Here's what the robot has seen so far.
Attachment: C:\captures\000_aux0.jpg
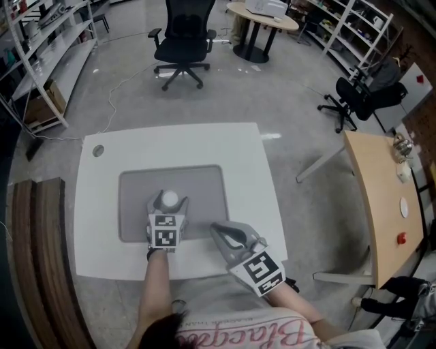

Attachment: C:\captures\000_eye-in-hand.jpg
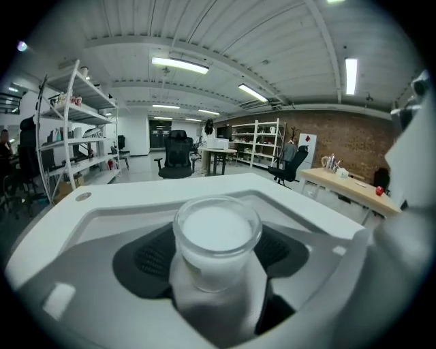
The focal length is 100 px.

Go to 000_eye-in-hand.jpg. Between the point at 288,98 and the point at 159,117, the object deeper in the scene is the point at 159,117.
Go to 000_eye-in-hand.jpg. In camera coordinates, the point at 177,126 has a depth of 4.8 meters.
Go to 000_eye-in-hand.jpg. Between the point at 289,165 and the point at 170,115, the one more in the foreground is the point at 289,165.
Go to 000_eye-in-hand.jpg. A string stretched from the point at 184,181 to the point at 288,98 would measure 4.0 meters.
